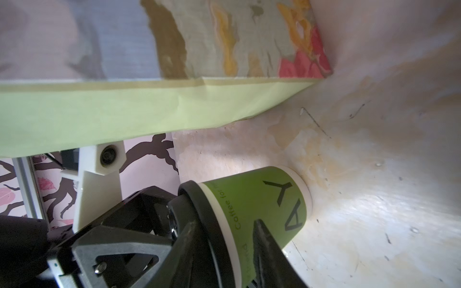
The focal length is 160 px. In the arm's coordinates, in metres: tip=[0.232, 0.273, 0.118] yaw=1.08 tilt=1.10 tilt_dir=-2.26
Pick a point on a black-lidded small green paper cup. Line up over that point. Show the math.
Black-lidded small green paper cup: at (268, 194)
Spot straight below the gripper: (326, 181)
Error right in the image ≈ -0.016 m
Error up in the image ≈ -0.005 m
Image right, in the arm's axes = (cos(yaw), sin(yaw)) = (cos(1.08), sin(1.08)) = (0.471, 0.882)
Image up, in the arm's axes = (-sin(yaw), cos(yaw)) = (-0.882, 0.471)
Move = error right × image right + error up × image up = -0.016 × (0.471, 0.882) + (-0.005) × (-0.882, 0.471) = (-0.003, -0.016) m
New position = tip + move = (0.232, 0.273) + (-0.003, -0.016) = (0.229, 0.257) m
Length of the move = √((-0.003)² + (-0.016)²) = 0.016 m
Already lined up (within 0.02 m)? 0.016 < 0.02, so yes
